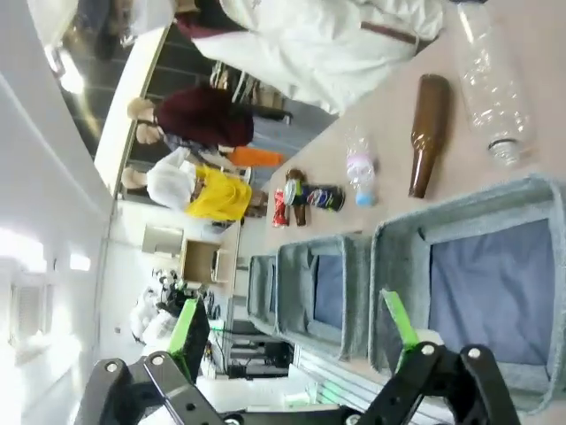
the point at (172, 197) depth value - 2376 millimetres
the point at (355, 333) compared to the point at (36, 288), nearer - the point at (355, 333)
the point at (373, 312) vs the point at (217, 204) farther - the point at (217, 204)
